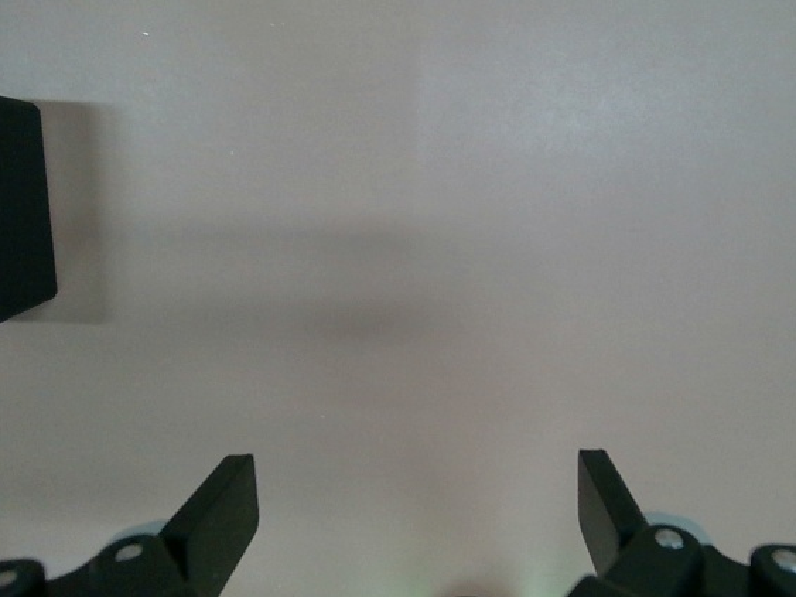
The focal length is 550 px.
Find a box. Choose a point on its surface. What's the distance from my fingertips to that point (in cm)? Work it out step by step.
Where the fingertips would meet: at (418, 461), depth ≈ 16.4 cm
Box: at (20, 211), depth ≈ 57.0 cm
Ahead = object depth − fingertip depth = 57.0 − 16.4 = 40.6 cm
Right of the fingertips ≈ -44.6 cm
Down from the fingertips ≈ -11.3 cm
Total distance = √(ahead² + right² + down²) = √(40.6² + (-44.6)² + (-11.3)²) = 61.4 cm
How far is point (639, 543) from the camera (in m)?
0.106
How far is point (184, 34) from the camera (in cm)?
57.9
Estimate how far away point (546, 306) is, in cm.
62.1
